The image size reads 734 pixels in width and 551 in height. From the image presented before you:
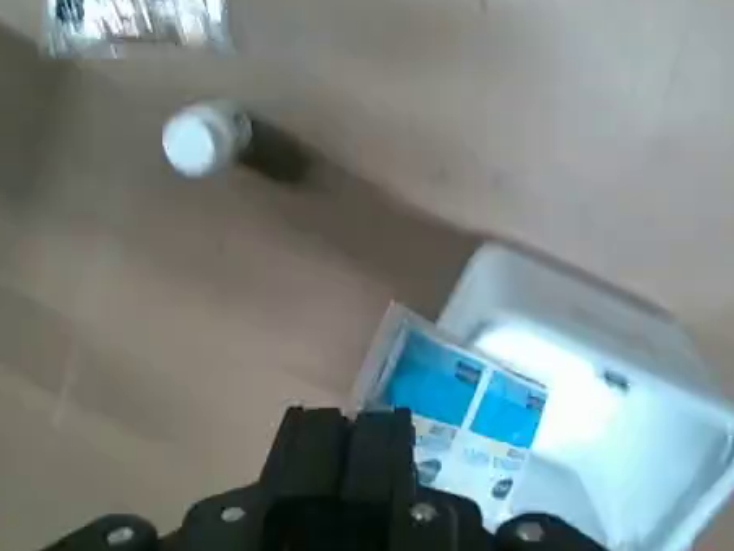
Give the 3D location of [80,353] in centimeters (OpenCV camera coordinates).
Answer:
(-21.1, 5.7, 47.2)

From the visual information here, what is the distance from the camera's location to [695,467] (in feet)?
1.027

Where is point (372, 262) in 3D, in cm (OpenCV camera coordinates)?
(0.4, -0.9, 40.8)

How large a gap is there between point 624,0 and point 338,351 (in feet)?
0.912

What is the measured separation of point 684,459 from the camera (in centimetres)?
32.1

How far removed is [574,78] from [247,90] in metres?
0.192

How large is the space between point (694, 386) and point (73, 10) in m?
0.403

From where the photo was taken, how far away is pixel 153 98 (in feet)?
1.278

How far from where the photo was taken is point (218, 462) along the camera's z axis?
1.609 feet

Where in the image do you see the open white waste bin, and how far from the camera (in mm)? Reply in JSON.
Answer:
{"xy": [708, 425], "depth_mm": 308}

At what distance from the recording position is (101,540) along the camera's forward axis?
0.100 metres

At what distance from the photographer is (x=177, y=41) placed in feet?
1.225

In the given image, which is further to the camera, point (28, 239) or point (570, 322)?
point (28, 239)

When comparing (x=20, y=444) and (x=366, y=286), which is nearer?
(x=366, y=286)

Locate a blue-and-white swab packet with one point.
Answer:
[461, 405]

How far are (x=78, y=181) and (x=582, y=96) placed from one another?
324 millimetres

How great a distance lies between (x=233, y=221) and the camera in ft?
1.354

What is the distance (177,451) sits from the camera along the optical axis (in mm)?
492

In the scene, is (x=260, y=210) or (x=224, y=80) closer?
(x=224, y=80)
